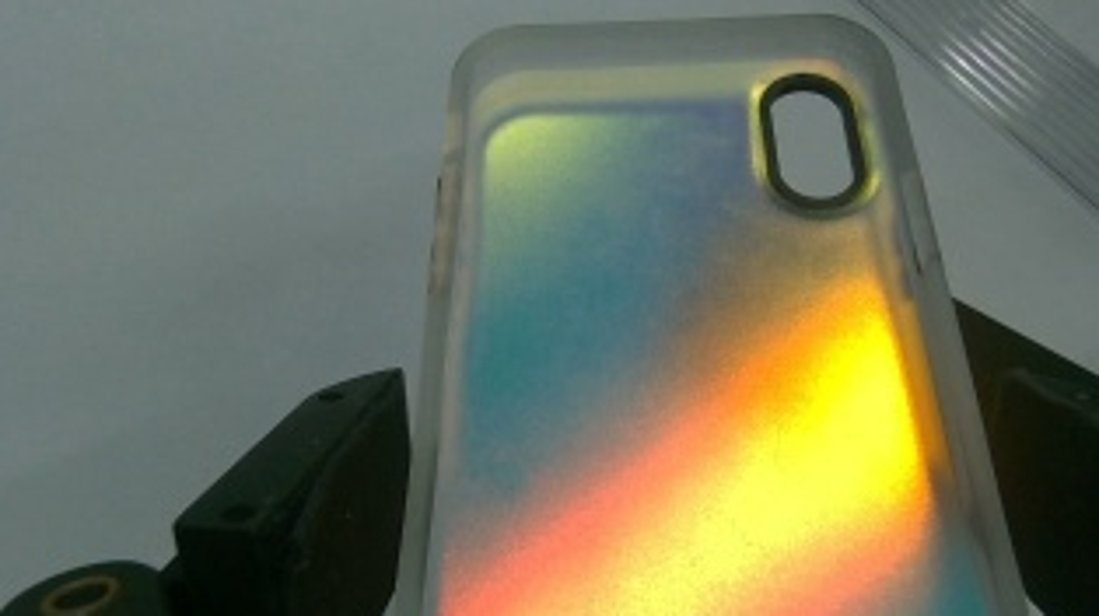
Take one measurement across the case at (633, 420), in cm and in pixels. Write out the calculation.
True size: about 6.4 cm
Edge pixels: (418, 420), (978, 420)
Size in pixels = 978 - 418 = 560 px
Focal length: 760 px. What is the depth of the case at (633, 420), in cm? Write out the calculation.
Distance from the camera = focal length * true size / size in pixels = 760 * 6.4 / 560 = 8.7 cm
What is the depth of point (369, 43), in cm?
24.5
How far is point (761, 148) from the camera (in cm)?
10.5
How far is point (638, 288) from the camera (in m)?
0.09
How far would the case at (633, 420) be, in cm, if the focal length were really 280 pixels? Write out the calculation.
Distance from the camera = focal length * true size / size in pixels = 280 * 6.4 / 560 = 3.2 cm
